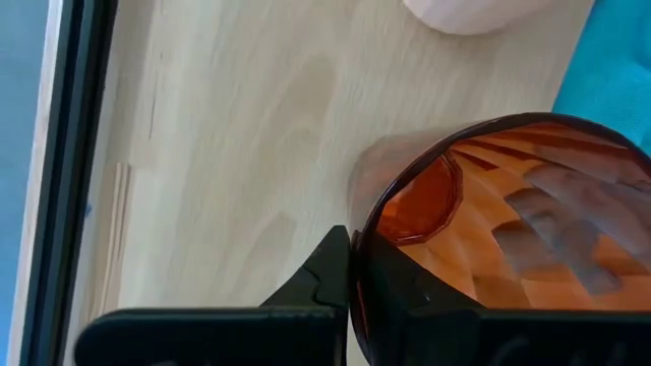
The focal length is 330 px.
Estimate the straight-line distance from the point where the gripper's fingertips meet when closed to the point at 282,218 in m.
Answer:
0.116

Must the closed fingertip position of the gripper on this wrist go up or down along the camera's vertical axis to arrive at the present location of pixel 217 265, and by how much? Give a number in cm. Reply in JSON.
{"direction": "down", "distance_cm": 3.9}

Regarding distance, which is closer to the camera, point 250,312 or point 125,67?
point 250,312

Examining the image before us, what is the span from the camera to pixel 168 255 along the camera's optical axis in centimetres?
25.0

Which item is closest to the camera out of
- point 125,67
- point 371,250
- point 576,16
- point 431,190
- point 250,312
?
point 250,312

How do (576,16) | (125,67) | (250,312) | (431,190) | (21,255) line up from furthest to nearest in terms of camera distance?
1. (21,255)
2. (125,67)
3. (576,16)
4. (431,190)
5. (250,312)

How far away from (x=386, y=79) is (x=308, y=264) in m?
0.146

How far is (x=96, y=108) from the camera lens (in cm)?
23.1

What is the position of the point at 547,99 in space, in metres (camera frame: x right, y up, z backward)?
(0.129, 0.051, -0.191)

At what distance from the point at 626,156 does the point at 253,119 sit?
0.591 feet

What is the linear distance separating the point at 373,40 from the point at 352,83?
0.088 feet

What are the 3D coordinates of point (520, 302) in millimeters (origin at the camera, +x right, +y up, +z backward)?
(71, -43, -120)

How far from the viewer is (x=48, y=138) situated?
22.8cm

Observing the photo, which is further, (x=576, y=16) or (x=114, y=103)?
(x=114, y=103)

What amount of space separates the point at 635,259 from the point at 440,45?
0.443 ft

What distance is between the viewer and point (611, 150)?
0.345 ft

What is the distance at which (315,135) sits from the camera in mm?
203

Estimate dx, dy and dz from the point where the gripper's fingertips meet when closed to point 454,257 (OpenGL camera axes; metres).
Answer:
(0.042, -0.011, -0.026)

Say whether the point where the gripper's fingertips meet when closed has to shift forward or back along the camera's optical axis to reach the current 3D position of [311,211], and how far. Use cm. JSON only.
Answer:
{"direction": "forward", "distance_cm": 10.4}

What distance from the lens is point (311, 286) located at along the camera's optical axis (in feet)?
0.216

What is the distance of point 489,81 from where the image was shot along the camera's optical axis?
189 millimetres

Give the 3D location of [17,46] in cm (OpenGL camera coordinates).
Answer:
(-22.0, 9.9, -23.2)

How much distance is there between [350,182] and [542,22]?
141mm

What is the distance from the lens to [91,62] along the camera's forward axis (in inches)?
8.73

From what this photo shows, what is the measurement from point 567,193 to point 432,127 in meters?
0.088

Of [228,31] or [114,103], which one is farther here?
[114,103]

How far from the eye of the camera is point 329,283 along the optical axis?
67mm
